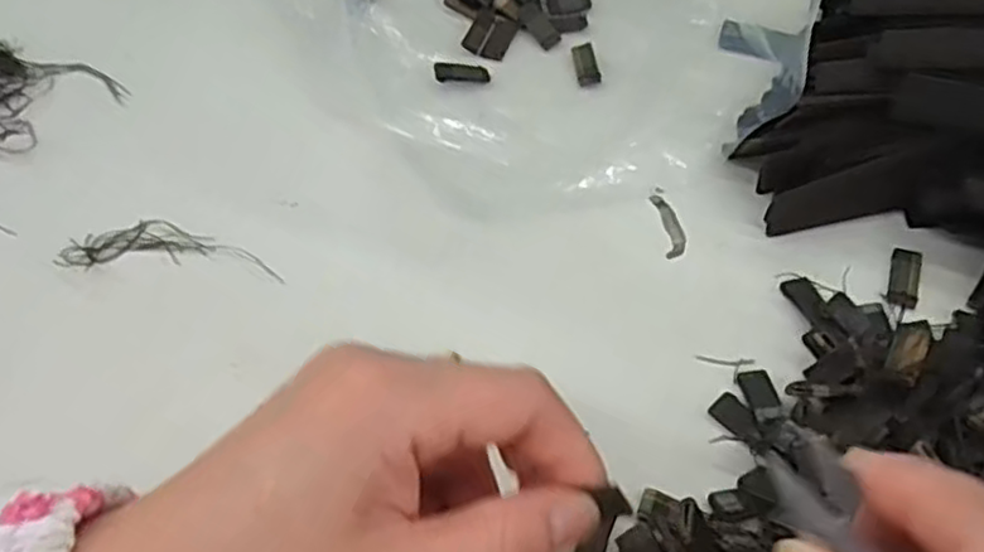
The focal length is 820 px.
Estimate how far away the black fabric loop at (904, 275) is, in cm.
29.4
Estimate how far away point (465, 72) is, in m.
0.361
